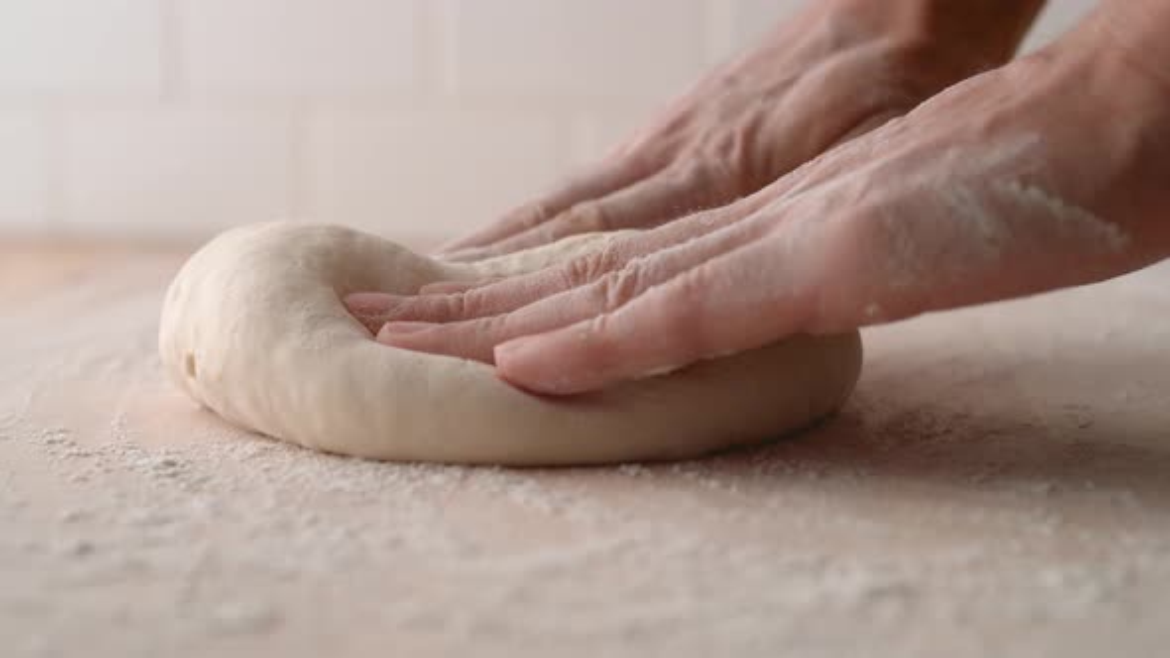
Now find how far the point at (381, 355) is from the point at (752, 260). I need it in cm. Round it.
12 centimeters
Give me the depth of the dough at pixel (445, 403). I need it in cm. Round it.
58 centimeters
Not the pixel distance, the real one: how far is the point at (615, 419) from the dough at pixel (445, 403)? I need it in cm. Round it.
5 centimeters
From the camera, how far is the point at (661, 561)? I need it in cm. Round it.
51 centimeters
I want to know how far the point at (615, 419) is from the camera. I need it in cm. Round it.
58 centimeters
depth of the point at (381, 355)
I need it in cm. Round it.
59 centimeters
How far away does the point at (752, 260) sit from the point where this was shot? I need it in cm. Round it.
56 centimeters
